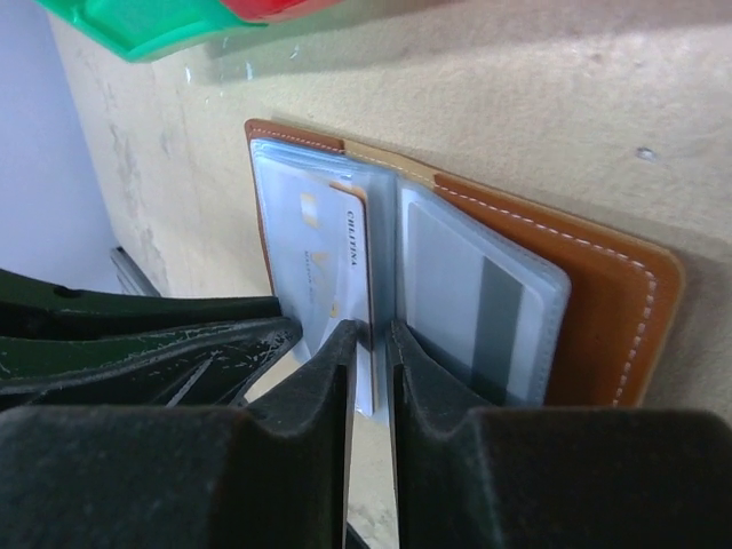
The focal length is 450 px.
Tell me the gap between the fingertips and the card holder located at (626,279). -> 8.3 centimetres
